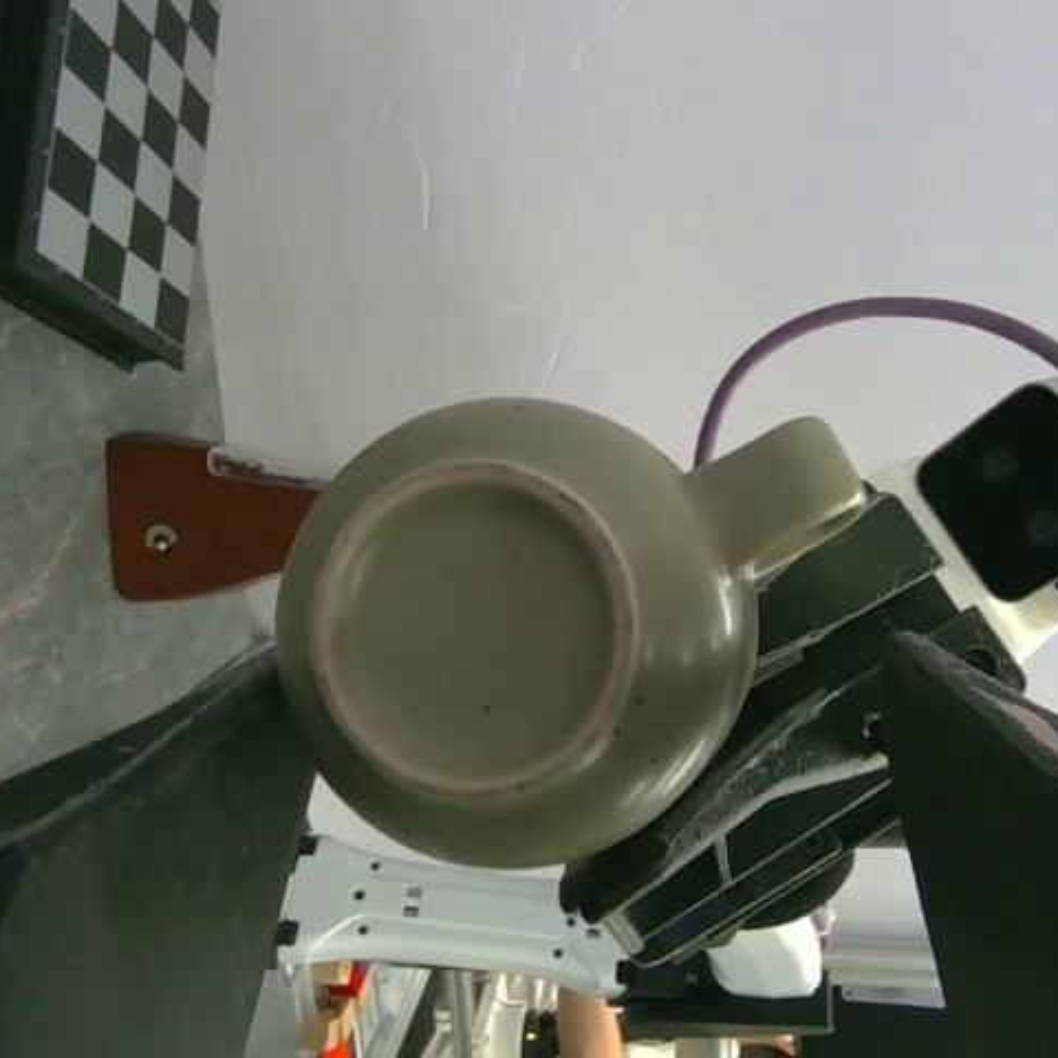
Considering only the image's vertical axis, the way the black-and-white checkered board near 124,181 lies from the beige cup near 521,589 is up.
direction to move the black-and-white checkered board near 124,181 to reach the beige cup near 521,589, left or right: right
toward the beige cup near 521,589, the camera-relative depth direction for the black-and-white checkered board near 124,181: closer
